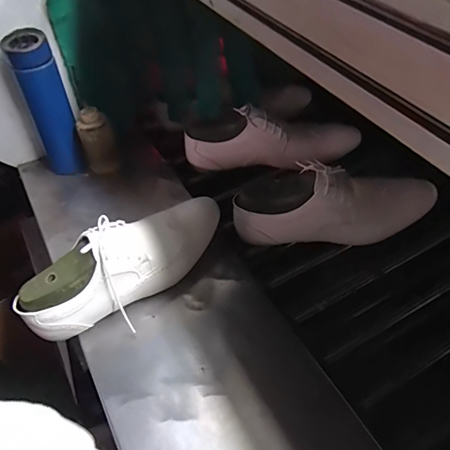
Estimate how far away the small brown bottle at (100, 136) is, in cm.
69.6
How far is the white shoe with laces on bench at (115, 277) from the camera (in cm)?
53.3
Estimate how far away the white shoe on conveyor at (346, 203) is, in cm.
62.2
